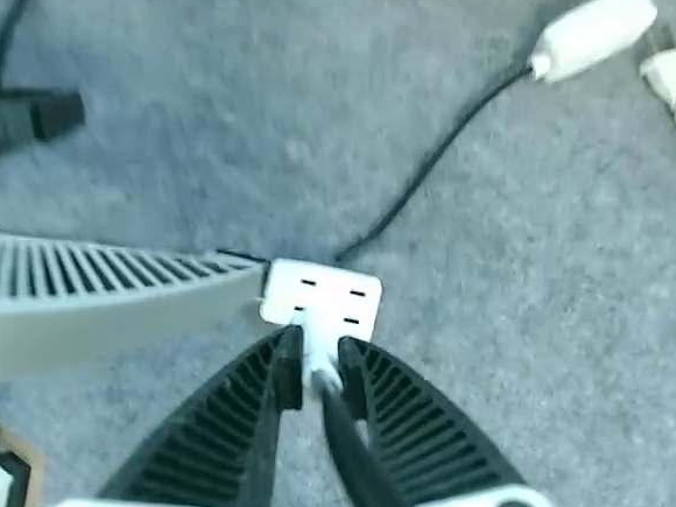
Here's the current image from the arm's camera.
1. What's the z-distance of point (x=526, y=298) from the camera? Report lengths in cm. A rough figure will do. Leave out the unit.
26
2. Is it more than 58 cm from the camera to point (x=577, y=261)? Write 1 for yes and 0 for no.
0
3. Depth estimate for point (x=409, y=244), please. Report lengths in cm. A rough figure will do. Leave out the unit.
26
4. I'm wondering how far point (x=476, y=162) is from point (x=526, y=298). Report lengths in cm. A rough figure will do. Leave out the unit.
7
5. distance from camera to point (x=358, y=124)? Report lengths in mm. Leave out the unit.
274
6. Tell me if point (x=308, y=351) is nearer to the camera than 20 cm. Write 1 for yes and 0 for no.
1
